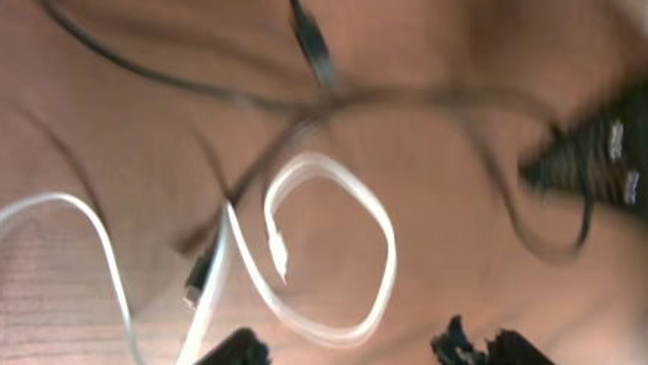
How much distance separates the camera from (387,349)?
0.319m

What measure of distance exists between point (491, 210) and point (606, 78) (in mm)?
177

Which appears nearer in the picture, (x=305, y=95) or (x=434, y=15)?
(x=305, y=95)

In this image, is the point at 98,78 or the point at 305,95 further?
the point at 305,95

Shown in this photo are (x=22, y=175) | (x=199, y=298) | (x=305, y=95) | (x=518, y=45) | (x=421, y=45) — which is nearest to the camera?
(x=22, y=175)

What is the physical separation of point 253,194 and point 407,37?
15.1cm

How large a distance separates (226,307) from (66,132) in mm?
125

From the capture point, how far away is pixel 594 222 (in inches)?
15.44

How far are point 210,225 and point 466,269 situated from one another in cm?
18.5

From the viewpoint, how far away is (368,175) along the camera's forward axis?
31.3cm

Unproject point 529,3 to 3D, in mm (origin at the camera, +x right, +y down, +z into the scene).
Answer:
(164, -144, 364)

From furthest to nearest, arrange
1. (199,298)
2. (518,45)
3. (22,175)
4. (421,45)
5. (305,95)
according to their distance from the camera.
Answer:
(518,45) → (421,45) → (305,95) → (199,298) → (22,175)

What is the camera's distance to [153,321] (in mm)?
267

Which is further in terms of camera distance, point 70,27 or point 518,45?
point 518,45

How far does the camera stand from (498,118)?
0.352 meters

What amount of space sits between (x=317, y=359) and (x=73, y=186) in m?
0.170

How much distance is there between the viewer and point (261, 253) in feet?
0.946

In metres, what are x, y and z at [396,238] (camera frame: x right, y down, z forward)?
(0.050, 0.038, 0.321)

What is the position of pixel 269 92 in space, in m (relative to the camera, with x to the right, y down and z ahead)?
(-0.032, -0.053, 0.290)

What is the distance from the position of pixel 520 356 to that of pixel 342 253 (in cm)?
23.4

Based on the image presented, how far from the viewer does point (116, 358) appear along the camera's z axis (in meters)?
0.261

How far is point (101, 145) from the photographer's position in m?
0.259

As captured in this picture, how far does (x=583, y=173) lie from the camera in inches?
8.47
